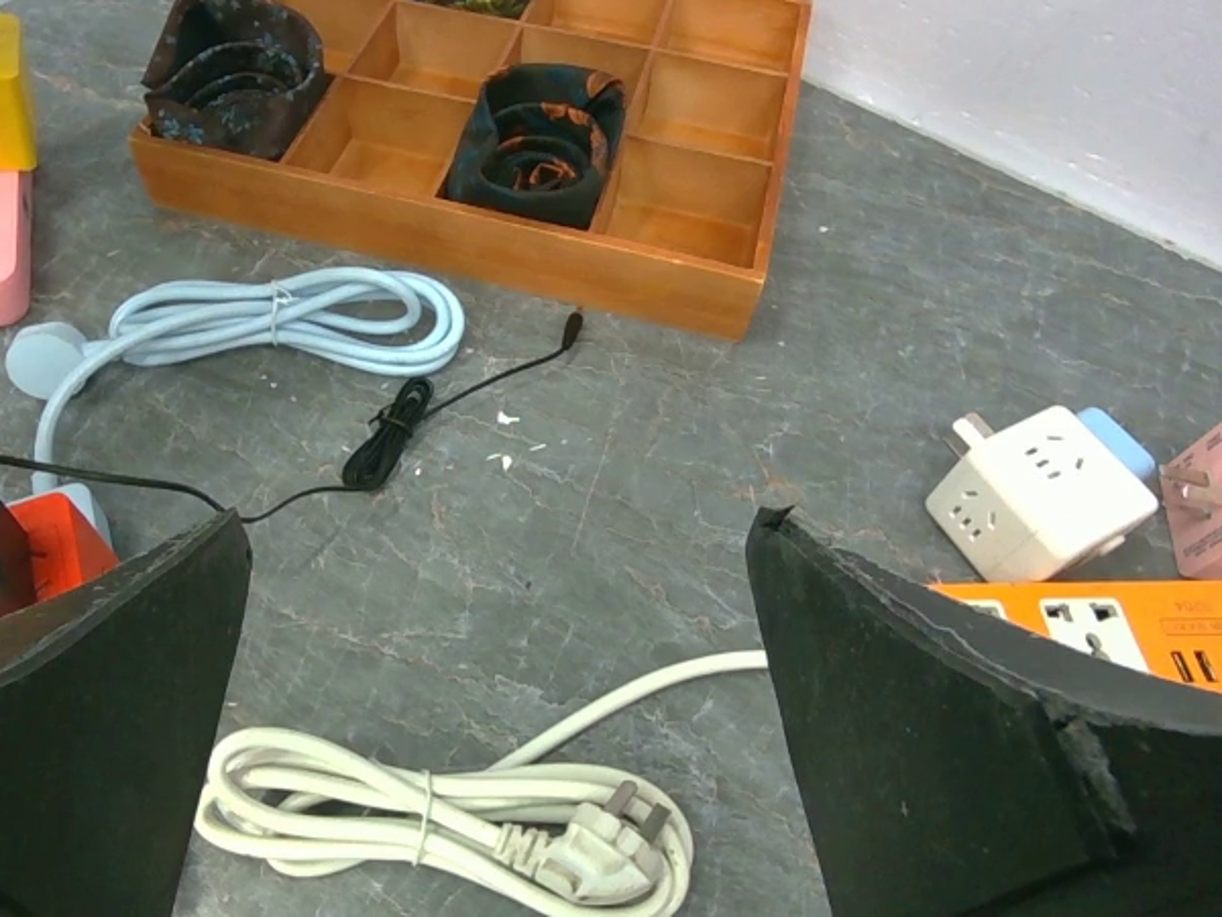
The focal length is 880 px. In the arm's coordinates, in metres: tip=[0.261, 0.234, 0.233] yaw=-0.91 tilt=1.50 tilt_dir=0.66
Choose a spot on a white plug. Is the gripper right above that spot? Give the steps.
White plug: at (1041, 500)
Spot straight below the gripper: (483, 802)
Error right in the image ≈ 0.224 m
Error up in the image ≈ 0.109 m
Image right, in the arm's axes = (cos(yaw), sin(yaw)) = (cos(-0.91), sin(-0.91)) = (0.614, -0.790)
Image up, in the arm's axes = (-sin(yaw), cos(yaw)) = (0.790, 0.614)
Move = error right * image right + error up * image up = 0.224 * (0.614, -0.790) + 0.109 * (0.790, 0.614) = (0.224, -0.110) m
Target = tip + move = (0.261, 0.234) + (0.224, -0.110) = (0.485, 0.124) m
Distance to move = sqrt(0.224^2 + (-0.110)^2) = 0.250 m
Lined up (within 0.02 m)? 0.250 >= 0.02, so no
